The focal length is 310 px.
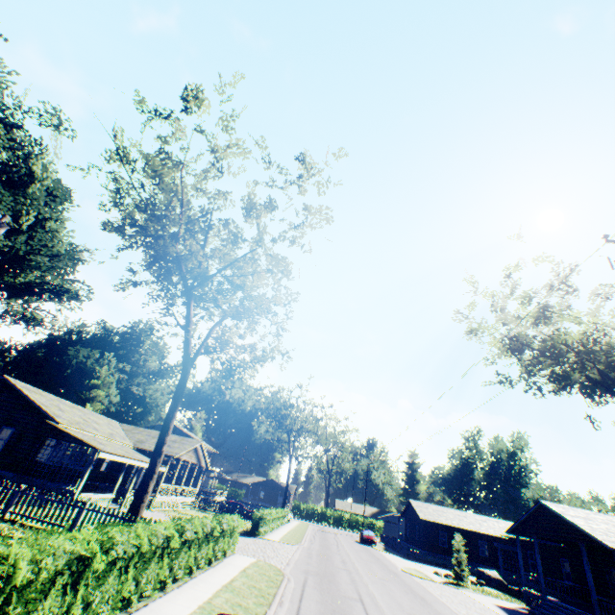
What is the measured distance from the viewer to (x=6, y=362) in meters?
51.8

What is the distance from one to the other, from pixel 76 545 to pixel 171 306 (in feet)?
68.1

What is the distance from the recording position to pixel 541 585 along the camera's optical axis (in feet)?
71.8

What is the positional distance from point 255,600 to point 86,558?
6984mm

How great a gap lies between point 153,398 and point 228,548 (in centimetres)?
5265

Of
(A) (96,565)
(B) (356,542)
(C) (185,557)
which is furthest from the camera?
(B) (356,542)

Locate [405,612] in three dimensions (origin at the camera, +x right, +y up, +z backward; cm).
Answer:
(441, -1380, -1391)

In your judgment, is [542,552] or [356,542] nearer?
[542,552]

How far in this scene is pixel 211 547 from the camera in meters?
13.3

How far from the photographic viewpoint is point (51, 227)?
41.3m

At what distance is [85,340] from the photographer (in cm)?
6406

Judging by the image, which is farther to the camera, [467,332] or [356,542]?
[356,542]

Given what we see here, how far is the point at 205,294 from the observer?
2506 centimetres

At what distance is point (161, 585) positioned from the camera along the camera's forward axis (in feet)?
31.4

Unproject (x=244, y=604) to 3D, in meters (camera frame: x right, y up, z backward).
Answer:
(-2.05, -9.69, -10.02)

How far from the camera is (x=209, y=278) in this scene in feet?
60.3

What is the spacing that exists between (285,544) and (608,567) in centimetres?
2391

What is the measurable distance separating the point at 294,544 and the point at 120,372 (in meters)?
49.5

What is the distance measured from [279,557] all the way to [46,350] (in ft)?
188

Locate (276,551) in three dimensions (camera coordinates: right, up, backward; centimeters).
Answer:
(-214, -1671, -2109)

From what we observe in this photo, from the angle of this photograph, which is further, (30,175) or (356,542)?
(356,542)

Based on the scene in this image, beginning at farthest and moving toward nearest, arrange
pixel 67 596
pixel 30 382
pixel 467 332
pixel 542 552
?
pixel 30 382 > pixel 542 552 > pixel 467 332 > pixel 67 596

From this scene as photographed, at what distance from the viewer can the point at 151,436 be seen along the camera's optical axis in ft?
109
